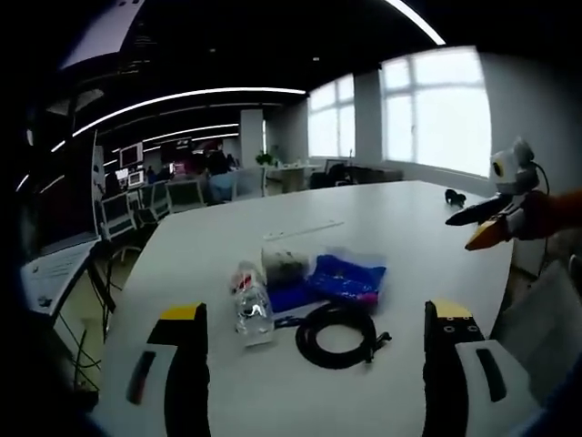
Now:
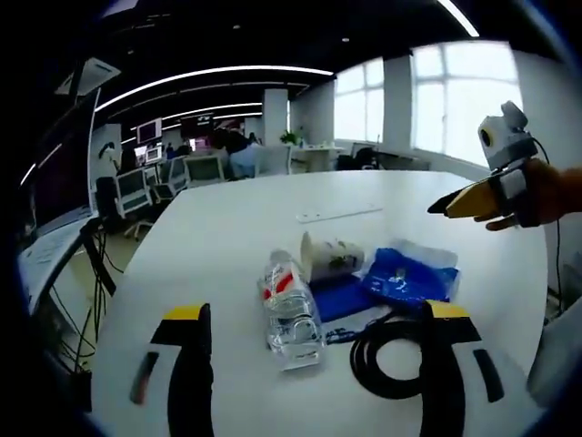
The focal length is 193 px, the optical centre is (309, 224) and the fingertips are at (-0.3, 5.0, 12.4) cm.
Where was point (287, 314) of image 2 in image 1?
[247, 306]
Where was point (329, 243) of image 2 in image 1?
[279, 253]
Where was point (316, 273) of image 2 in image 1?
[270, 277]
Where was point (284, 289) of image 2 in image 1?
[245, 288]
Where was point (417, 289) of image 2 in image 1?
[354, 285]
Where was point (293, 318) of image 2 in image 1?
[252, 309]
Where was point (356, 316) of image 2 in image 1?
[303, 307]
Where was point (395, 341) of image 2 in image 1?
[333, 326]
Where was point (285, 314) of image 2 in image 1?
[246, 307]
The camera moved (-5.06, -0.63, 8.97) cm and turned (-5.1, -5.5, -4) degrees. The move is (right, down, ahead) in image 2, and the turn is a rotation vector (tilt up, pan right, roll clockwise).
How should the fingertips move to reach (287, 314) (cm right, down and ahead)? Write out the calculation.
Match in image 1: (247, 306)
Lens distortion: too large to triangulate
Depth by eye ≈ 18.3 cm
Right of the camera ≈ -2.3 cm
Down from the camera ≈ 9.2 cm
Offset = (right, down, depth) - fingertips = (-2.3, 9.2, 18.3) - (-0.3, 5.0, 12.4) = (-2.0, 4.2, 5.9) cm
Between the fingers? no
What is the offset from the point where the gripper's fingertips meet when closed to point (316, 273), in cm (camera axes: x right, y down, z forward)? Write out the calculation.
Match in image 1: (270, 277)
Lens distortion: too large to triangulate
Depth by eye ≈ 24.8 cm
Right of the camera = (x - centre x) · depth / focal length = (316 - 309) · 24.8 / 193 = 0.9 cm
Down from the camera = (y - centre y) · depth / focal length = (273 - 224) · 24.8 / 193 = 6.3 cm
Offset = (right, down, depth) - fingertips = (0.9, 6.3, 24.8) - (-0.3, 5.0, 12.4) = (1.2, 1.3, 12.4) cm
Between the fingers? no
